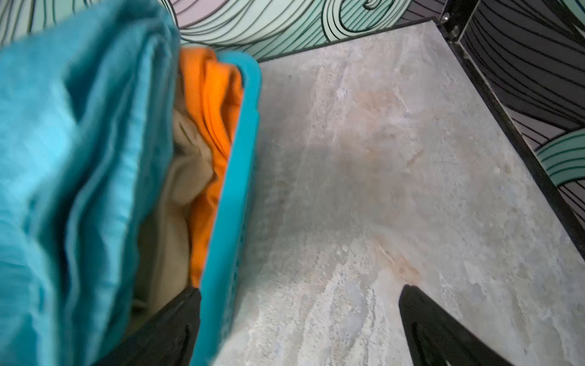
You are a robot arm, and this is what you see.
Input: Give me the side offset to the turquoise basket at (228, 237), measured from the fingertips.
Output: 4 cm to the left or so.
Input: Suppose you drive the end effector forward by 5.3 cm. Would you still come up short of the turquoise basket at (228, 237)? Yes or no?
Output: no
